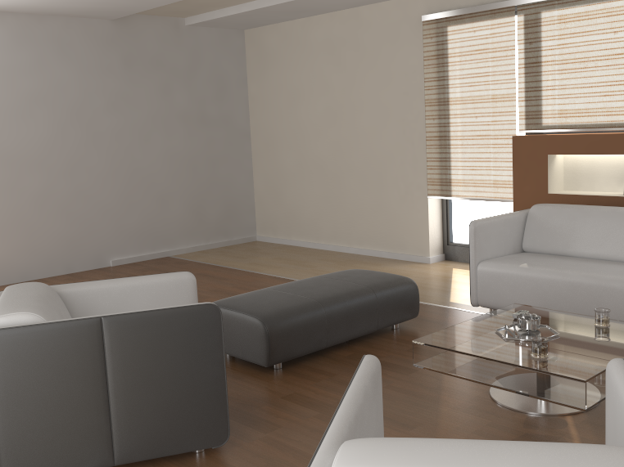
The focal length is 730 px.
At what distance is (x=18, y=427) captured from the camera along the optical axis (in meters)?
2.81

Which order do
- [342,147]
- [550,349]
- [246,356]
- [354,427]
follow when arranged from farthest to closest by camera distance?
[342,147] → [246,356] → [550,349] → [354,427]

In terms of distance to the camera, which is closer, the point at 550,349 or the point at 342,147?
the point at 550,349

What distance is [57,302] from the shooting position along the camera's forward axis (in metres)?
3.25

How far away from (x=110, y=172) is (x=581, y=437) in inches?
228

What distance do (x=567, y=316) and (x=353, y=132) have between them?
4073mm

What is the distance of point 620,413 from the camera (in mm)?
1823

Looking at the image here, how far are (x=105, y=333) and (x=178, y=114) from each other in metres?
5.52

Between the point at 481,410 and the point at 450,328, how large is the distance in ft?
1.54

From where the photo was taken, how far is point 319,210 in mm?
7996

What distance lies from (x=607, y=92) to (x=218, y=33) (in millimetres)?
4597

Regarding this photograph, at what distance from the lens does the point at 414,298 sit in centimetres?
474

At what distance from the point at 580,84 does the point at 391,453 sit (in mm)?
4786

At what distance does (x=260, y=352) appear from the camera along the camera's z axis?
158 inches

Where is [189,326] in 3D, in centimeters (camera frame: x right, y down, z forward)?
(-49, 37, 295)

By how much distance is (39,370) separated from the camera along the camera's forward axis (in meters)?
2.80

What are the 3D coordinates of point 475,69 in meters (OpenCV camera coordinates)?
(1.42, -1.42, 6.21)

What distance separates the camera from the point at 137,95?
772cm

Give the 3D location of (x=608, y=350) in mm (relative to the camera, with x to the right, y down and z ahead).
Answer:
(1321, 523, 3183)

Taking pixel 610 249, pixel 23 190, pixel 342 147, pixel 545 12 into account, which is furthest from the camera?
pixel 342 147

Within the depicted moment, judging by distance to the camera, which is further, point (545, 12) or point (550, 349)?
point (545, 12)

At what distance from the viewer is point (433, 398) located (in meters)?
3.55
